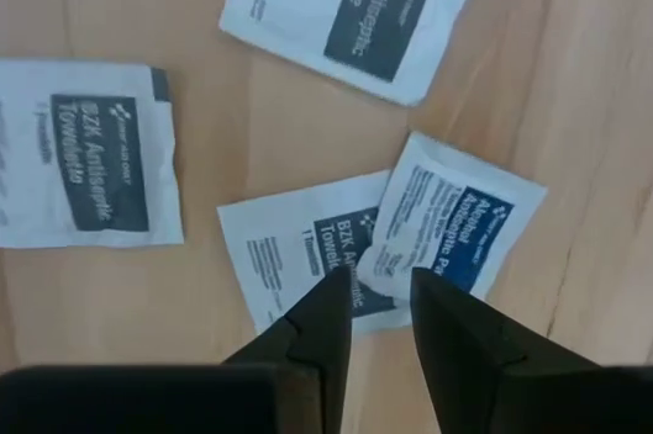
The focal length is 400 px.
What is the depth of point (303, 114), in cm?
10.7
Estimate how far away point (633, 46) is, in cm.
11.4
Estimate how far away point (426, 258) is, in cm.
12.6
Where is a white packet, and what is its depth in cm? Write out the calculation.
Pixel: (62, 139)
Edge pixels: (65, 61), (65, 245)
Apparent span = 245 − 61 = 184 px
Physical span ≈ 4.9 cm
Distance from the camera = focal length × physical span / apparent span = 400 × 4.9 / 184 = 10.7 cm
